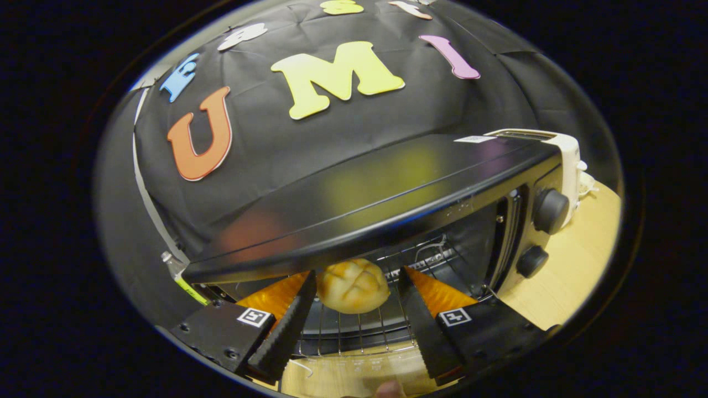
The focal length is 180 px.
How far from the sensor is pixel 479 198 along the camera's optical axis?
0.07m

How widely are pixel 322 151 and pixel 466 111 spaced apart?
0.50 m

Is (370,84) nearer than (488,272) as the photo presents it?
No

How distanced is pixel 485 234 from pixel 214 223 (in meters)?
0.66

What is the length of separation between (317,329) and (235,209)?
442 millimetres

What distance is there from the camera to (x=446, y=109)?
1.412 feet

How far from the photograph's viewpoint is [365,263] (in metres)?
0.14

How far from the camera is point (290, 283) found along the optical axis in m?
0.11

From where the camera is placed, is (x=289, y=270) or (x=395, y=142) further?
(x=395, y=142)

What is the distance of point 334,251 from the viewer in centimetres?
7.7

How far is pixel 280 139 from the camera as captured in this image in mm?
412

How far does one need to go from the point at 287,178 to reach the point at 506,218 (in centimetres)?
46.3

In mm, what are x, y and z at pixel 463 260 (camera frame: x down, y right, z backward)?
(78, 120, -167)

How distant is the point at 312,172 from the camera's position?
0.45 meters

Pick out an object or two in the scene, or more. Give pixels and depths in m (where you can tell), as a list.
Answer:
- round golden bun (354, 286): 0.128 m
- wooden table (581, 260)
- wire rack (354, 331)
- white toaster (567, 152)
- black toaster oven (387, 188)

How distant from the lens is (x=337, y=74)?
375 millimetres

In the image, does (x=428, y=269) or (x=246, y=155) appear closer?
(x=428, y=269)

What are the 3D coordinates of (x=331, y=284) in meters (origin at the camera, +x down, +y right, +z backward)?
(0.079, -0.023, -0.130)
